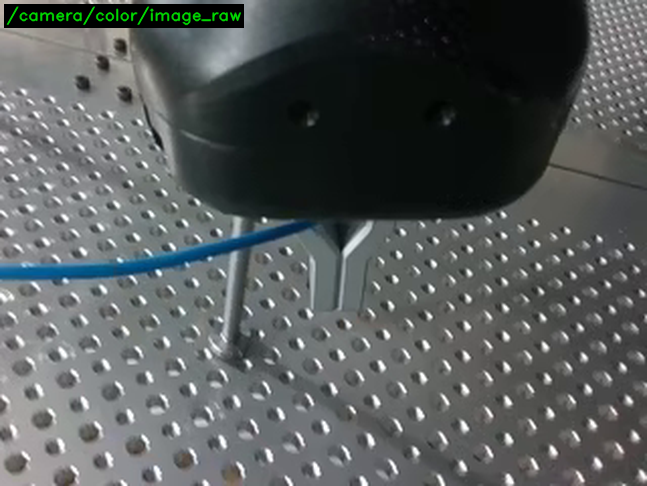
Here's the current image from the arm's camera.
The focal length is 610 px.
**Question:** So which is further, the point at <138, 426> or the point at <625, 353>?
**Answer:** The point at <625, 353>

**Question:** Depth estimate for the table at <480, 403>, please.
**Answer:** Approx. 28.4 cm

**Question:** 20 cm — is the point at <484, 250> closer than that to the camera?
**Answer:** No

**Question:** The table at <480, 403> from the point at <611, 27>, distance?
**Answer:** Approx. 50.2 cm

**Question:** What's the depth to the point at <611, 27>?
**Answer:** Approx. 63.6 cm

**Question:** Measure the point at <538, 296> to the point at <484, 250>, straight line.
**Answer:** Approx. 4.0 cm

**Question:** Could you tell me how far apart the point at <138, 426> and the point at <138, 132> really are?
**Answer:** Approx. 20.7 cm

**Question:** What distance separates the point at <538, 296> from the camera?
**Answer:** Approx. 34.2 cm

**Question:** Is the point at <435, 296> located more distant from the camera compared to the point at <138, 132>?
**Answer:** No

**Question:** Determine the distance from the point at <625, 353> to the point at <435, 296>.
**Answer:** Approx. 9.9 cm

